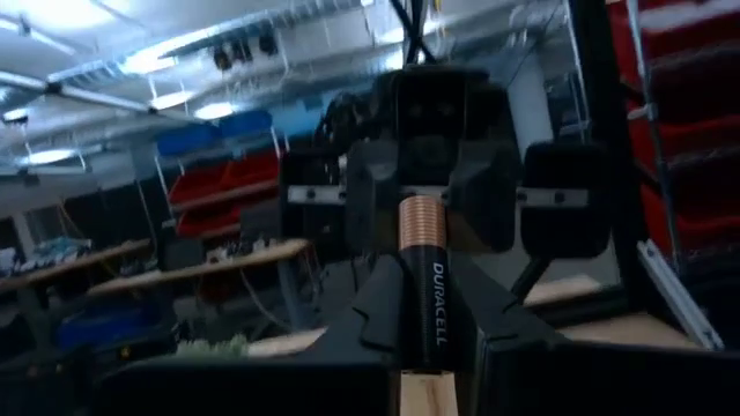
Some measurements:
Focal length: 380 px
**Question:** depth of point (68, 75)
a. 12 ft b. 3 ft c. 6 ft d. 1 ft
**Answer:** a.

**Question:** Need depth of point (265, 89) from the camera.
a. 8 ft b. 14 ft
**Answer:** b.

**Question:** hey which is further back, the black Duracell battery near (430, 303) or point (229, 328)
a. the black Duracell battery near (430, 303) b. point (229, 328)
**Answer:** b.

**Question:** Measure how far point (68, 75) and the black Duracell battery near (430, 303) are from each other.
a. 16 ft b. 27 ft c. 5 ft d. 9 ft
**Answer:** a.

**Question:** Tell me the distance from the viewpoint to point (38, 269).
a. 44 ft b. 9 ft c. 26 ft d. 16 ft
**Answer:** b.

